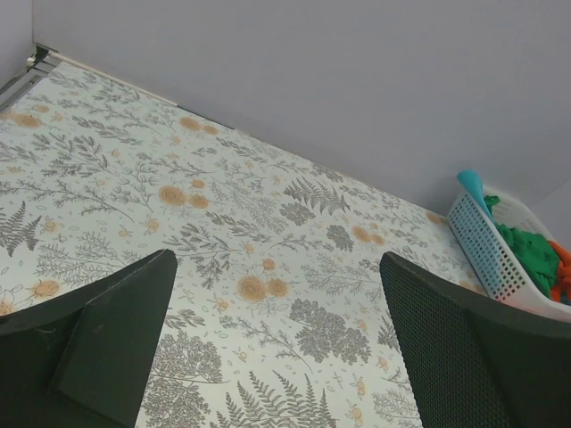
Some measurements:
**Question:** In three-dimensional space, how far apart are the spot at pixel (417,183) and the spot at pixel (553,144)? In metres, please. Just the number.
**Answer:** 0.309

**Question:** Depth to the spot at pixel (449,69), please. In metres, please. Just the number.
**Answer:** 0.674

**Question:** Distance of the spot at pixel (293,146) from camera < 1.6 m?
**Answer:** Yes

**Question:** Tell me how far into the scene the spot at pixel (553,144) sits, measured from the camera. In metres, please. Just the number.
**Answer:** 0.798

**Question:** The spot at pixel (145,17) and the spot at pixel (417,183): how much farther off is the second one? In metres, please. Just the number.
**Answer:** 0.270

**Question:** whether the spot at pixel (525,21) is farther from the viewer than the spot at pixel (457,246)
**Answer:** No

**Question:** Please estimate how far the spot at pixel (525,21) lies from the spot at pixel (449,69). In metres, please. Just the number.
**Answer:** 0.138

